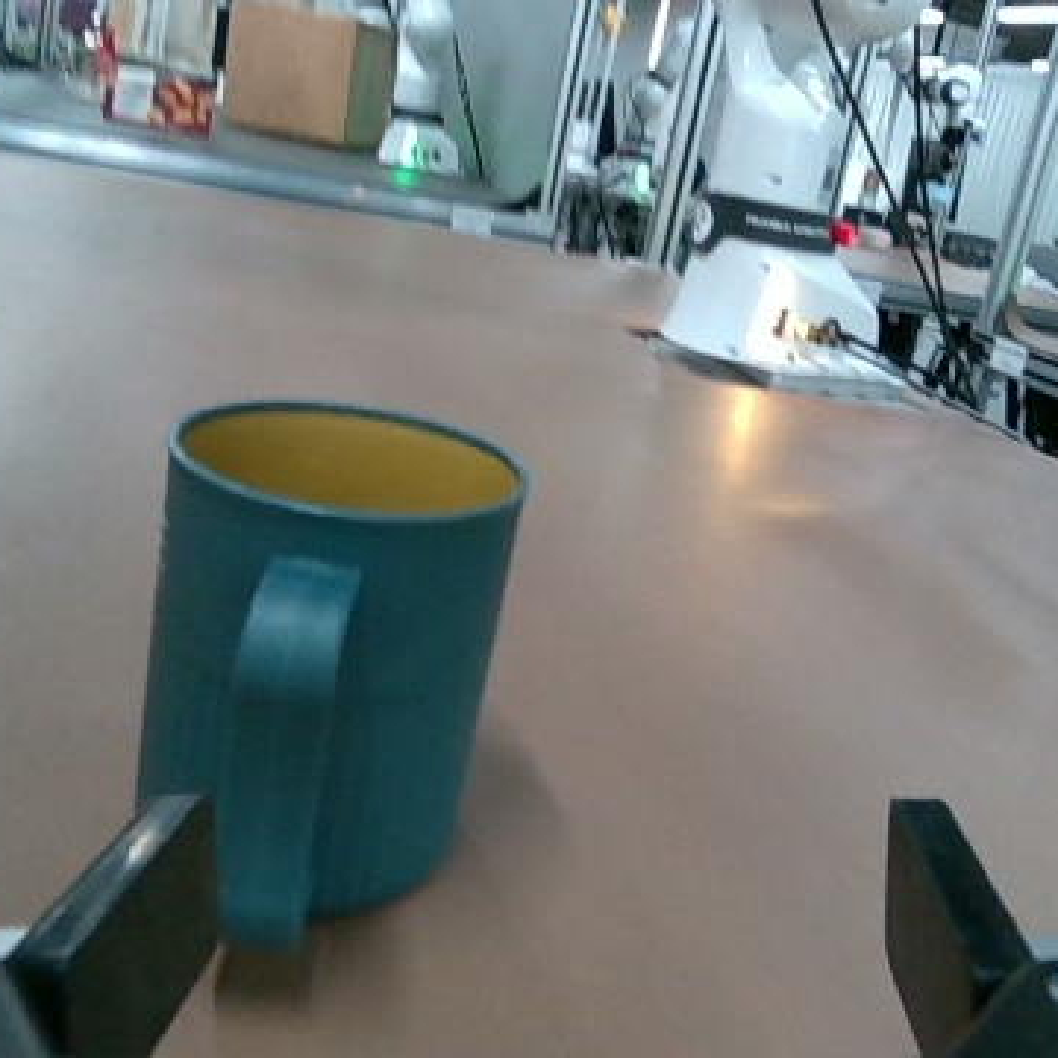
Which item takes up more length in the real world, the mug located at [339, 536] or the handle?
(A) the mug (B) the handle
A
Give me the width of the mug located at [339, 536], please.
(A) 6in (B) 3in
B
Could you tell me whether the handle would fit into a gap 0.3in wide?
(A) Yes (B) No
B
